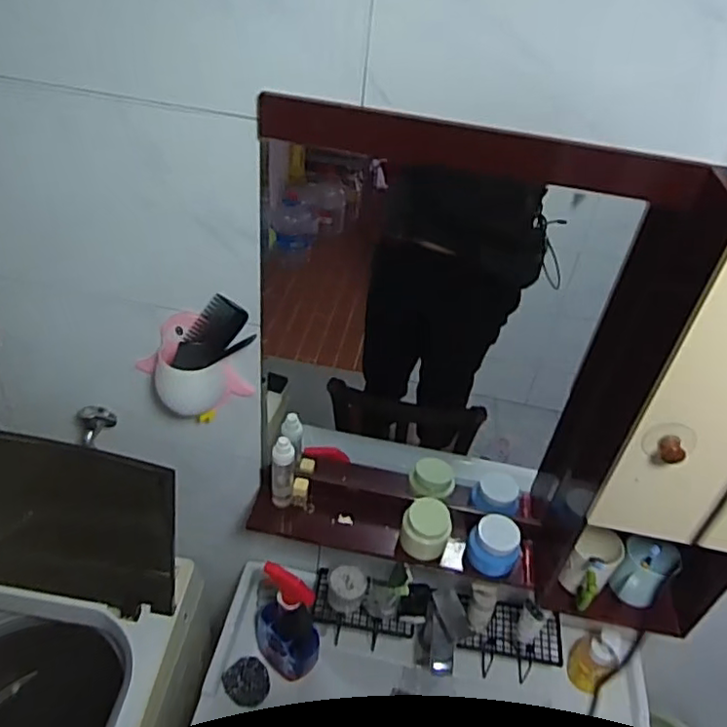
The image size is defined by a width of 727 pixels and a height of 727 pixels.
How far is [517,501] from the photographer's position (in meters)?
1.143

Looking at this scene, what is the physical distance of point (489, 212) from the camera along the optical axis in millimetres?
1298

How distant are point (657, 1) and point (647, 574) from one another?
80.0 centimetres

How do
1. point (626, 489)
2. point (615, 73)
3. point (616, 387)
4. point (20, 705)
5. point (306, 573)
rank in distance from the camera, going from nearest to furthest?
point (615, 73) < point (626, 489) < point (616, 387) < point (306, 573) < point (20, 705)

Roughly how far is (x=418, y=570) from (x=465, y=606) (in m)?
0.123

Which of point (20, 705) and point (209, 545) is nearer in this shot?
point (209, 545)

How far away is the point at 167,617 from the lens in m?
1.187

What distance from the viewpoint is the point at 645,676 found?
1186 mm

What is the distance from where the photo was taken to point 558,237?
2734 mm

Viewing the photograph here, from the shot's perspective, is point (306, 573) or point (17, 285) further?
point (306, 573)

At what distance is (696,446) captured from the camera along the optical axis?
71.4cm

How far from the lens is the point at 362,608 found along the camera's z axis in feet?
4.094

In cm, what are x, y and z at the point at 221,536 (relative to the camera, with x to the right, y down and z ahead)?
(-29.8, 36.4, 129.5)

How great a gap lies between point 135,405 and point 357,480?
45.5cm

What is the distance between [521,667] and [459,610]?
0.636ft

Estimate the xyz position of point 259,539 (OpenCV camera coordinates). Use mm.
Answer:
(-223, 377, 1321)

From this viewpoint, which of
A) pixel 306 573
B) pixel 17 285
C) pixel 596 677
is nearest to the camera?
pixel 17 285

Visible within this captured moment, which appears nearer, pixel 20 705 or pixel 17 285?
pixel 17 285

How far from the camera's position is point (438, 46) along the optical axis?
2.162 ft

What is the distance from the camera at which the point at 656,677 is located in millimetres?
1176

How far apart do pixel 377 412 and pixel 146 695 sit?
3.137ft

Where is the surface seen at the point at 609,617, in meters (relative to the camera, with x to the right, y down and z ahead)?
(0.419, 0.432, 1.049)

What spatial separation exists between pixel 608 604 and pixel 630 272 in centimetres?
57.4
